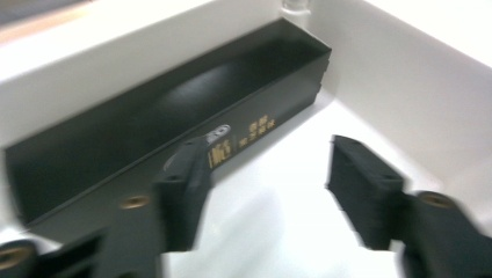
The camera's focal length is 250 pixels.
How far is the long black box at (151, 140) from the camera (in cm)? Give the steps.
Physical size ≈ 18.1 cm
Edge pixels: (16, 205), (328, 57)
Size in pixels = sqrt((328 - 16)^2 + (205 - 57)^2) = 345 px
Depth = focal length * physical size / size in pixels = 250 * 18.1 / 345 = 13.1 cm
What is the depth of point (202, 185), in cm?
8.4
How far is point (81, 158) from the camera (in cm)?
11.8
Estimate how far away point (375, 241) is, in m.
0.075
